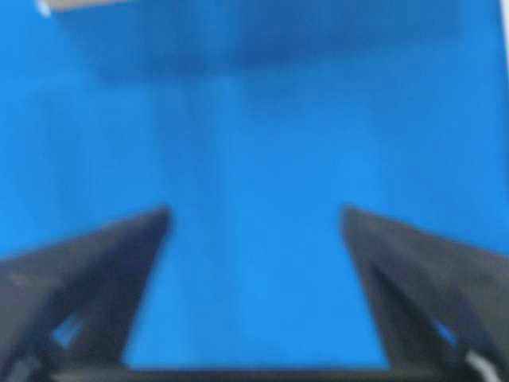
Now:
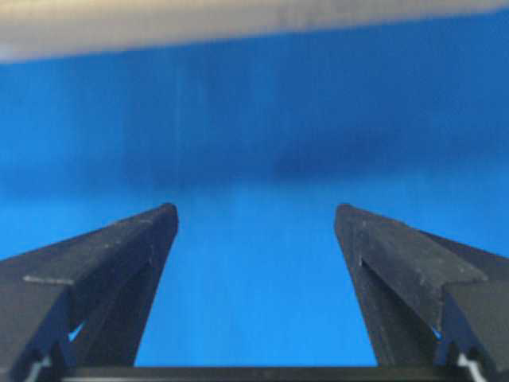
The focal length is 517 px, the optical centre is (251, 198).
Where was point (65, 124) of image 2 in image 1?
[137, 31]
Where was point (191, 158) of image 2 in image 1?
[219, 49]
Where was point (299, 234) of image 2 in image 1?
[294, 97]
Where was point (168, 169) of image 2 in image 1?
[204, 57]
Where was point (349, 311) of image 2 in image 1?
[332, 151]
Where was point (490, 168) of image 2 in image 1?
[421, 45]
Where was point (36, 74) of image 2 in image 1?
out of view
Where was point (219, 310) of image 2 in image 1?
[241, 154]
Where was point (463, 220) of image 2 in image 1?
[406, 82]
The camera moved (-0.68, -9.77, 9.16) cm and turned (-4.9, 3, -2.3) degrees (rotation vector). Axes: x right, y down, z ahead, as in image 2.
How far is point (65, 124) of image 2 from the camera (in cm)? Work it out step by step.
Same point in image 1: (137, 31)
Lens distortion: small
Without the rotation = (137, 31) rotated by (4.9, -3, 2.3) degrees = (112, -27)
Shift in y = -27 − 124 = -151 px
Pixels from centre = -27 − 198 = -225 px
Depth = (focal length × move down − pixels from centre × move ahead) ÷ shift = (517 × (-9.77) − (-225) × 9.16) ÷ (-151) = (-5051.09 − (-2061)) ÷ (-151) = -2990.09 ÷ (-151) = 19.8 cm
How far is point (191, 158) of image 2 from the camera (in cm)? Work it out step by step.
Same point in image 1: (219, 49)
Lens distortion: small
Without the rotation = (219, 49) rotated by (4.9, -3, 2.3) degrees = (197, -3)
Shift in y = -3 − 158 = -161 px
Pixels from centre = -3 − 198 = -201 px
Depth = (focal length × move down − pixels from centre × move ahead) ÷ shift = (517 × (-9.77) − (-201) × 9.16) ÷ (-161) = (-5051.09 − (-1841.16)) ÷ (-161) = -3209.93 ÷ (-161) = 19.9 cm
